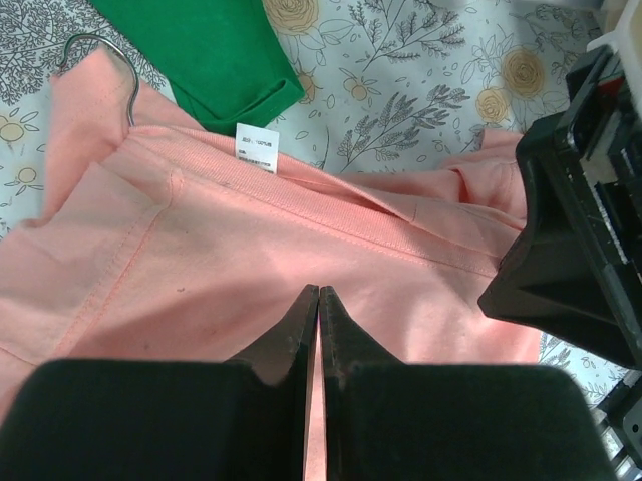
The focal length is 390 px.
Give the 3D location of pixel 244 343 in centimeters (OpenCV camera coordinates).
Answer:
(-4.1, 5.0, 20.2)

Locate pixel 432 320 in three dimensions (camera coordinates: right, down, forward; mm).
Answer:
(61, 41, 216)

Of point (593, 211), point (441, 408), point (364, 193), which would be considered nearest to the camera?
point (441, 408)

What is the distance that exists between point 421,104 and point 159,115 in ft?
0.563

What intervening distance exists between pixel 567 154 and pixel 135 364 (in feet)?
0.391

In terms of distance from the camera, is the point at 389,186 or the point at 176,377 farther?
the point at 389,186

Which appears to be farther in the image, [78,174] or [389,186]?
[389,186]

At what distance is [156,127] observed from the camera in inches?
7.93

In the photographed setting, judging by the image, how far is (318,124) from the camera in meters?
0.252

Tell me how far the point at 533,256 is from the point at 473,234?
67 millimetres

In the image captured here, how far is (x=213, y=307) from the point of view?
0.201 meters

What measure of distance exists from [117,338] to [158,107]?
0.408ft

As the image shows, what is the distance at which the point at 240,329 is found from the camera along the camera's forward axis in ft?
0.667

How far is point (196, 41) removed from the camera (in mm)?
221

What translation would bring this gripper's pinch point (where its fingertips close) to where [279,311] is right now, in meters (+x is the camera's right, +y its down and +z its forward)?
(-0.020, 0.016, 0.057)

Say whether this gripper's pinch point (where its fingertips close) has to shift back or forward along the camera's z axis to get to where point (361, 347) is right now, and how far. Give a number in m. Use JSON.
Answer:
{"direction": "back", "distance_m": 0.061}

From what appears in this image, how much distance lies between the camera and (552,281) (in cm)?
16.3

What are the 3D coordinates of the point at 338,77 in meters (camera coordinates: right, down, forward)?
(0.010, -0.112, 0.257)

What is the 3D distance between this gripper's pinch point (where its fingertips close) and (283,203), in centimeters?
7.5

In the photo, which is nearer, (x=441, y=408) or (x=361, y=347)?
(x=441, y=408)

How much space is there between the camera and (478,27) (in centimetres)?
28.8

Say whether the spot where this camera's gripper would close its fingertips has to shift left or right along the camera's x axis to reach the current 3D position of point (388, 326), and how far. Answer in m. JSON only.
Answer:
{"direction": "right", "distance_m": 0.039}

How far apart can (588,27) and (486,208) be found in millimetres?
211

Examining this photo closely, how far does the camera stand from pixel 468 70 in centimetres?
28.3

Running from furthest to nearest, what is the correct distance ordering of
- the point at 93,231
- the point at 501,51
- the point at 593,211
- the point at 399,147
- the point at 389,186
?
the point at 501,51 → the point at 399,147 → the point at 389,186 → the point at 93,231 → the point at 593,211

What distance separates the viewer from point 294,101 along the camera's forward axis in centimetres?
23.9

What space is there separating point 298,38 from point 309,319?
0.211m
